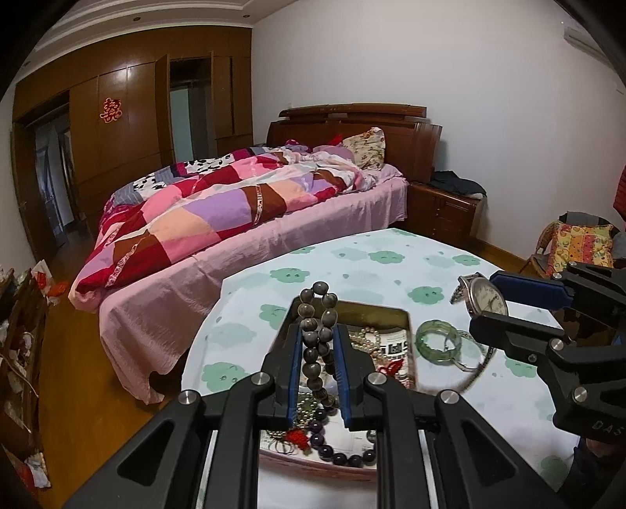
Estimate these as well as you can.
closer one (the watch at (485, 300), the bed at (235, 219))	The watch.
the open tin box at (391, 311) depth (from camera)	28.6 centimeters.
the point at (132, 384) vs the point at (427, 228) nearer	The point at (132, 384).
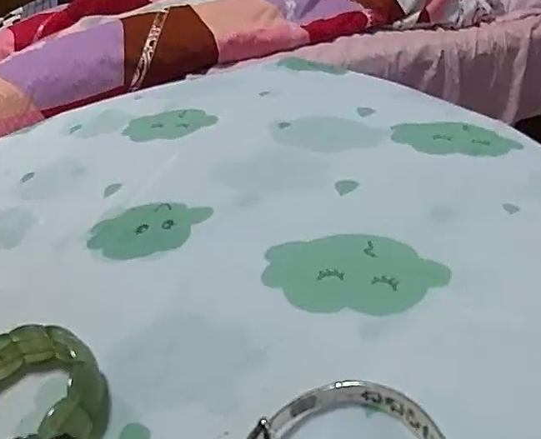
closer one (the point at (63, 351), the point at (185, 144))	The point at (63, 351).
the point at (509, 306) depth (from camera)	16.0 centimeters.
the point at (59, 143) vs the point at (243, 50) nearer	The point at (59, 143).
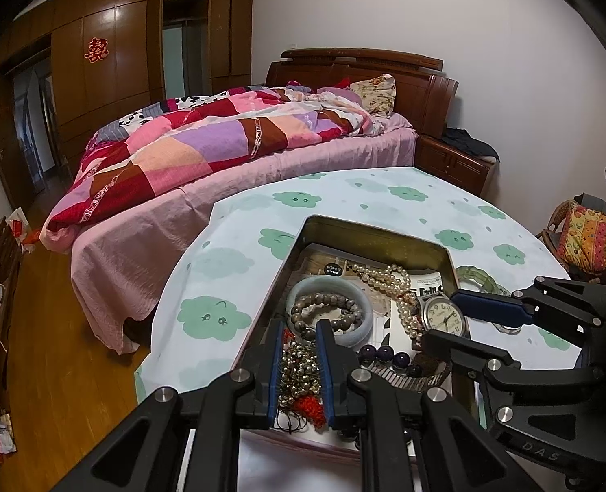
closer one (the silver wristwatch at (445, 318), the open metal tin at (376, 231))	The silver wristwatch.
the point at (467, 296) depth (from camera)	13.3 centimeters.
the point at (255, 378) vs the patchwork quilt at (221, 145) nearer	The point at (255, 378).
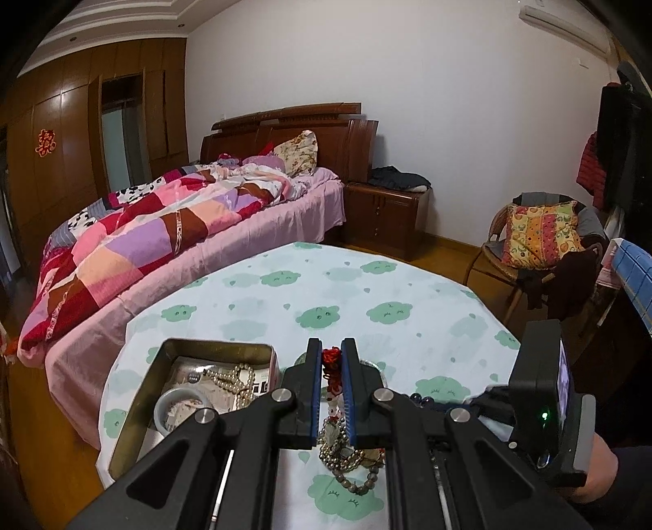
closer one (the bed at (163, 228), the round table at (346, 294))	The round table.
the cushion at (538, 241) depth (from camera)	78.7 centimeters.
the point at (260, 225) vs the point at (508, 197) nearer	The point at (260, 225).
